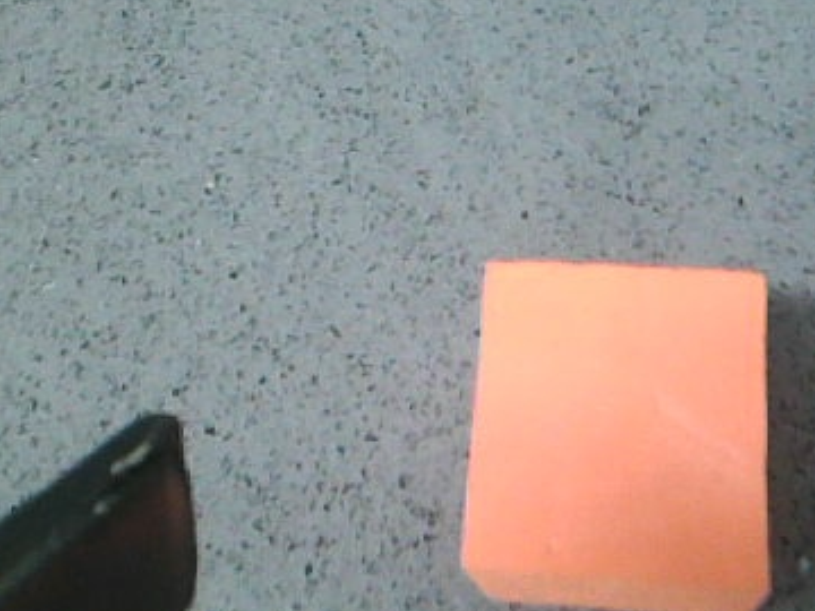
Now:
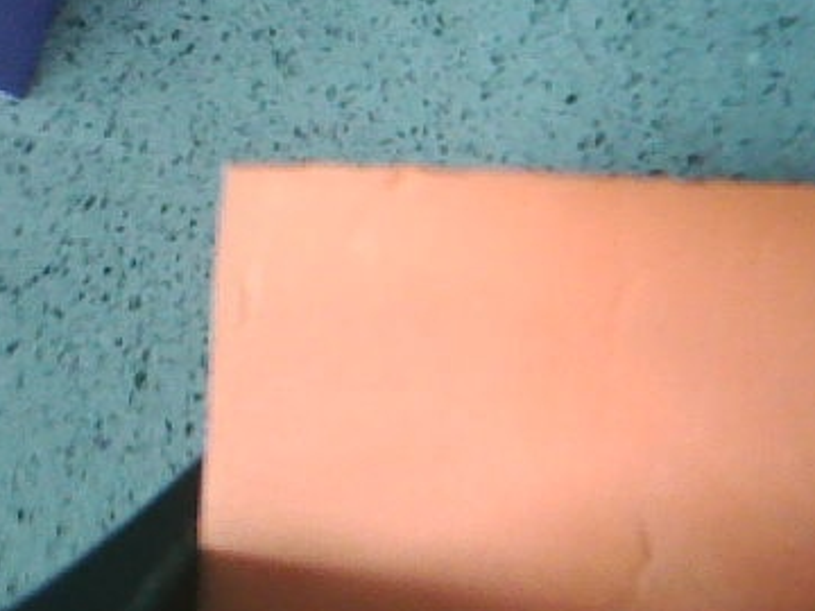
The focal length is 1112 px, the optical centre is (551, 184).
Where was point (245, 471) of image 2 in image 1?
moved
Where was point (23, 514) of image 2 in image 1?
out of view
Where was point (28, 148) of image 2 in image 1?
out of view
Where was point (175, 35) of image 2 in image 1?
out of view
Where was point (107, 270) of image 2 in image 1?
out of view
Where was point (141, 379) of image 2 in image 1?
out of view
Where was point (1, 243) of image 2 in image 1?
out of view
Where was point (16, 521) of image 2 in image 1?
out of view
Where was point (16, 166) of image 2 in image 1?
out of view
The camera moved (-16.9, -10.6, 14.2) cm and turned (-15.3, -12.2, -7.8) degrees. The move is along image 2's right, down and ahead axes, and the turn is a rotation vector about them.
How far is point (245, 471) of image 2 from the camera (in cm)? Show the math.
In image 1: it moved, so can't triangulate
Depth ≈ 9.0 cm
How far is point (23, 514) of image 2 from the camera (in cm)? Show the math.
In image 1: out of view, so can't triangulate
Depth ≈ 21.5 cm
